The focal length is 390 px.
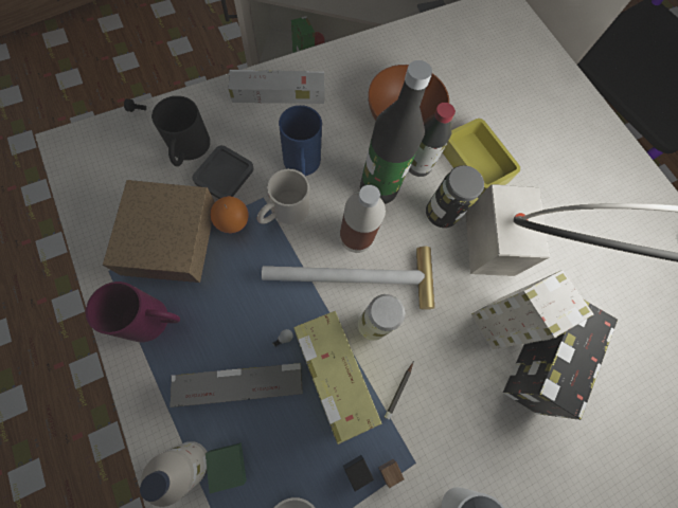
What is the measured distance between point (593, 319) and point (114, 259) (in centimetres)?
74.5

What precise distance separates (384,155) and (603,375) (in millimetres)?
537

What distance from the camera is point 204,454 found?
1.911 feet

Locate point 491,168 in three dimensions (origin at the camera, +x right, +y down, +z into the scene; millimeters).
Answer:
(308, -173, 790)

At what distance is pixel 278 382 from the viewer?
0.601m

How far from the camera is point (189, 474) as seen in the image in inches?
19.70

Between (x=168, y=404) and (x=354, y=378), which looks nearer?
(x=354, y=378)

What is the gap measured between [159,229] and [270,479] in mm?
430

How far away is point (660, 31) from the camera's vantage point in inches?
47.56

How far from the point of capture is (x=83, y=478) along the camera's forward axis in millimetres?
1123

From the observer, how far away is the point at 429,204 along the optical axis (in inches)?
28.43

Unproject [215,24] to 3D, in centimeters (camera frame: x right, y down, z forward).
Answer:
(-53.2, -98.9, 168.2)

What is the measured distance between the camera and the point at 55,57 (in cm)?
157.2

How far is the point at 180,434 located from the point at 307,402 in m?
0.200

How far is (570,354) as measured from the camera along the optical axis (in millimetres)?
570

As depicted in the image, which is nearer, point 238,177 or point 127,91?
point 238,177

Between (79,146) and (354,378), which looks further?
(79,146)

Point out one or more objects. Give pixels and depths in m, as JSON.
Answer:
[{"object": "pencil", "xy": [398, 393], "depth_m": 0.636}, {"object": "can", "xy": [381, 316], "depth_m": 0.547}, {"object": "block", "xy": [391, 473], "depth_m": 0.582}, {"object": "mug", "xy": [179, 120], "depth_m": 0.752}]
